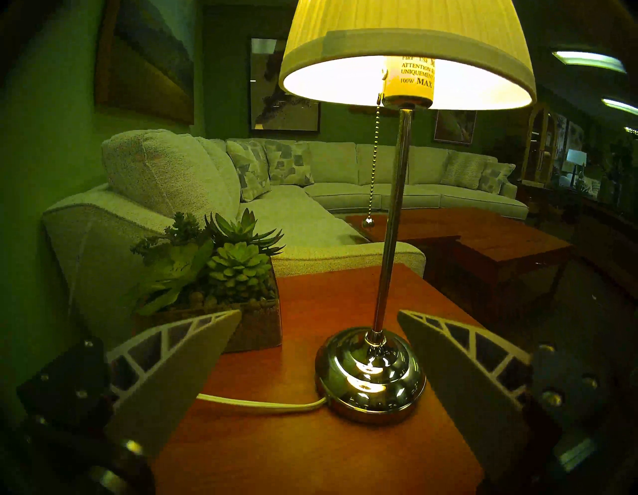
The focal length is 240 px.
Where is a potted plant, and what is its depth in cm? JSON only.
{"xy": [213, 269], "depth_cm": 31.2}
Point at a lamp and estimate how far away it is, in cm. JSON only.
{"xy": [351, 52], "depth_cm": 11.7}
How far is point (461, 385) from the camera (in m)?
0.067
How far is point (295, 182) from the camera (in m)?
2.175
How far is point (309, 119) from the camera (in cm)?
265.2
